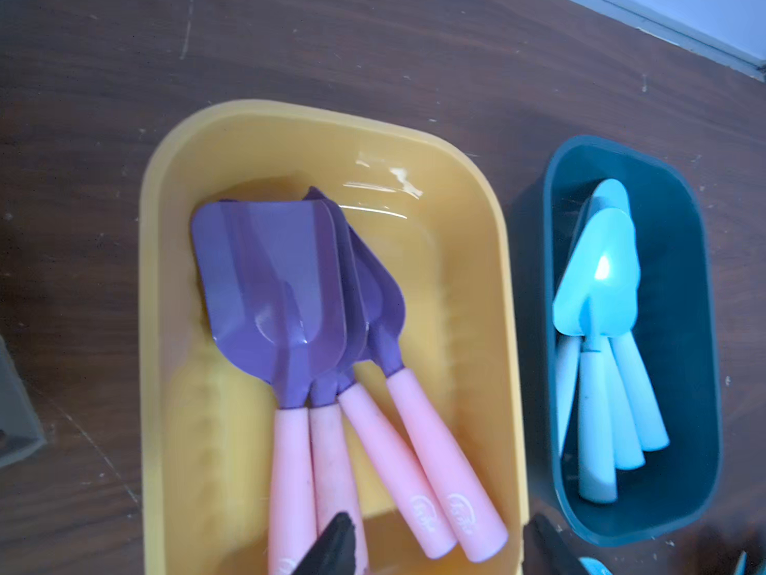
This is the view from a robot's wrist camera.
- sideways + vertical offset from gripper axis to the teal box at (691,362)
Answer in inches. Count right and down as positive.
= +8.6, +3.3
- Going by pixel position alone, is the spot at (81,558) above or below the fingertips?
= below
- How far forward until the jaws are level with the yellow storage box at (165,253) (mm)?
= 73
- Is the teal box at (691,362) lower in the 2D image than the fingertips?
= no
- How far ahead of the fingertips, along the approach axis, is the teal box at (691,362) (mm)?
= 183
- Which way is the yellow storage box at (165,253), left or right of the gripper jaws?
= left
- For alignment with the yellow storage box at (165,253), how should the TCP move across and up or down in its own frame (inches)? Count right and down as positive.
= -4.3, -1.7
